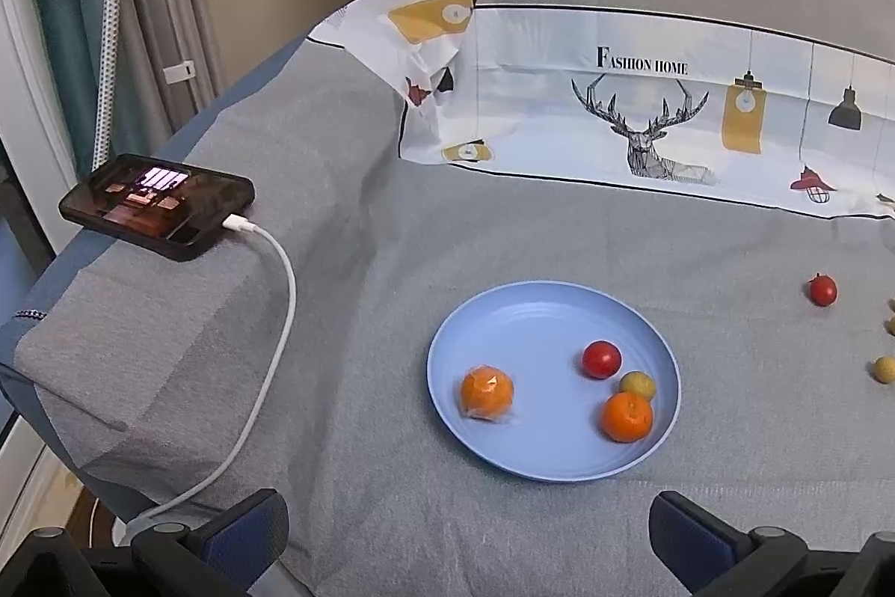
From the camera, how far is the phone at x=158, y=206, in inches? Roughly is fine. 12 inches
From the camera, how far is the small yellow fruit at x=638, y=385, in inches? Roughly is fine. 16 inches
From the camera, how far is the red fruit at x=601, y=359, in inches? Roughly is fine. 17 inches
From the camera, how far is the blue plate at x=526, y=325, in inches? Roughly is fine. 18 inches
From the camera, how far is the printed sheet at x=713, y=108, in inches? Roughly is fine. 26 inches
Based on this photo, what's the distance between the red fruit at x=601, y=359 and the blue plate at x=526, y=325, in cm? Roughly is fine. 7 centimetres
